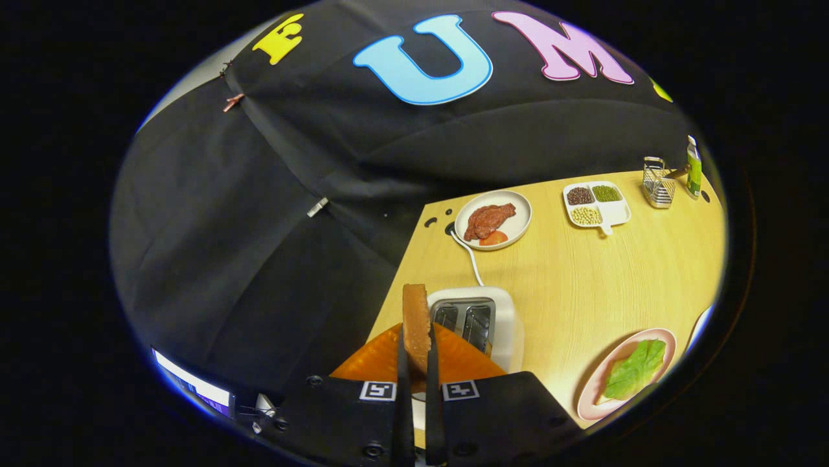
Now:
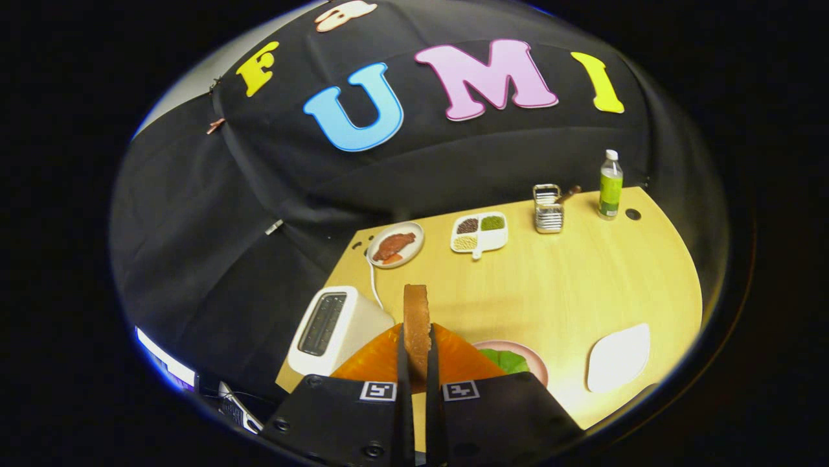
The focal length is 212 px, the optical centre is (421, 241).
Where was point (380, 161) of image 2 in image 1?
[461, 118]
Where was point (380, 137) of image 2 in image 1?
[465, 88]
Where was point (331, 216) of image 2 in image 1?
[390, 188]
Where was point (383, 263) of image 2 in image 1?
[480, 243]
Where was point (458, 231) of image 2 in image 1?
[571, 201]
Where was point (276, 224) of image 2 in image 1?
[321, 202]
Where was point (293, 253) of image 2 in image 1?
[344, 238]
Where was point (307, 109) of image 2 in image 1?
[358, 61]
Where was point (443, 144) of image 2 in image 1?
[540, 103]
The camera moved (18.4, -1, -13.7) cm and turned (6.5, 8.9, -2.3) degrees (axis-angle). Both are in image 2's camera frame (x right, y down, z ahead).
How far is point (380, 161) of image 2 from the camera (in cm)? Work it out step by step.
Same point in image 1: (461, 118)
Lens distortion: too large to triangulate
Estimated depth ≈ 64.6 cm
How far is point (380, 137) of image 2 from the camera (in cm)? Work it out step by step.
Same point in image 1: (465, 88)
Lens distortion: too large to triangulate
Estimated depth ≈ 57.6 cm
